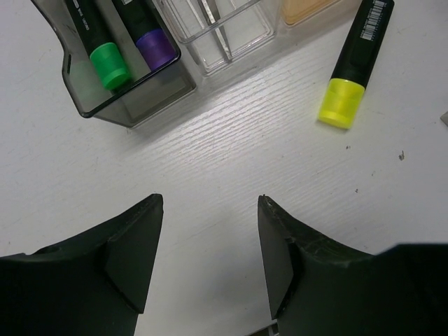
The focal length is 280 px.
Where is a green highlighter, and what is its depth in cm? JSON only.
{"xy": [106, 53], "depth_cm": 23.2}
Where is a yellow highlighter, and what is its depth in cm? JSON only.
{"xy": [350, 69], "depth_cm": 20.6}
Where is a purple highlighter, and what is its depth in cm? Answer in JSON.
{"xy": [153, 41], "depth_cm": 22.5}
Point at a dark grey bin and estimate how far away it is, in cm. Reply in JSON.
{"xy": [132, 104], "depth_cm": 20.9}
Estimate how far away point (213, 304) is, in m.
0.229
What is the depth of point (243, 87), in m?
0.232
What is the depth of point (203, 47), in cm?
23.9
